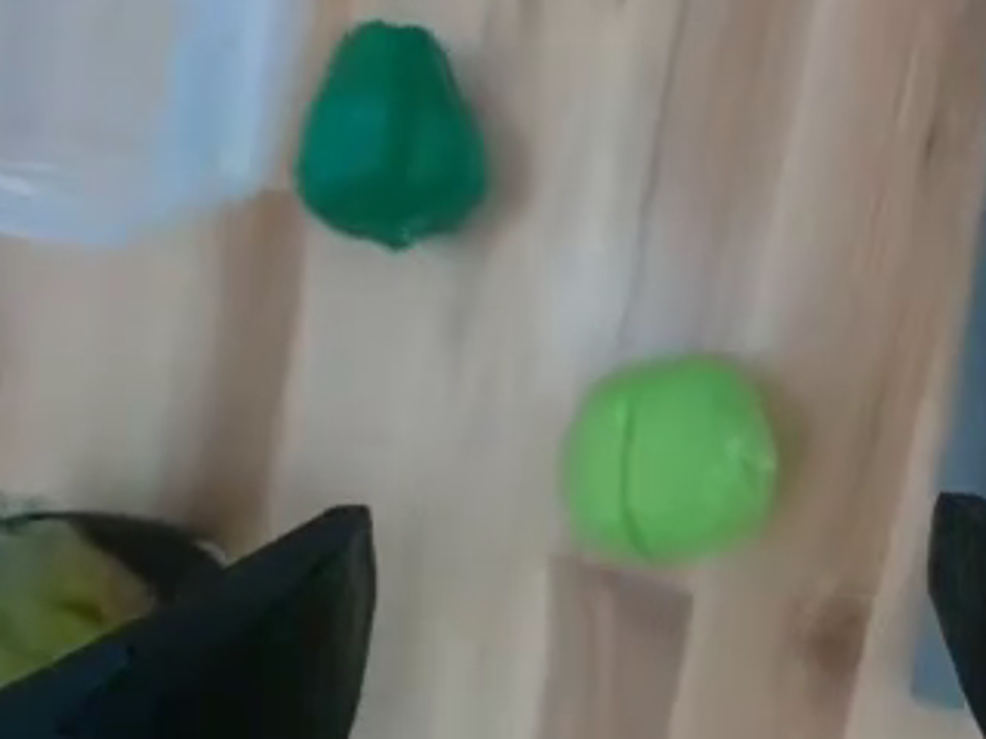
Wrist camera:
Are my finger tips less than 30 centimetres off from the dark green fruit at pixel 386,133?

Yes

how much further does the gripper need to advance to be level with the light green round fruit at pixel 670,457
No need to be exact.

11 centimetres in the pointing direction.

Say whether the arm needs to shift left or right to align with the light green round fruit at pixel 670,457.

Right, judging by the image.

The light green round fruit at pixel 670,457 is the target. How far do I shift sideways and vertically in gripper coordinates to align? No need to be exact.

Shift 2 centimetres right and 4 centimetres down.

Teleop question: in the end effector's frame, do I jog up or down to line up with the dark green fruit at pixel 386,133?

Move up.

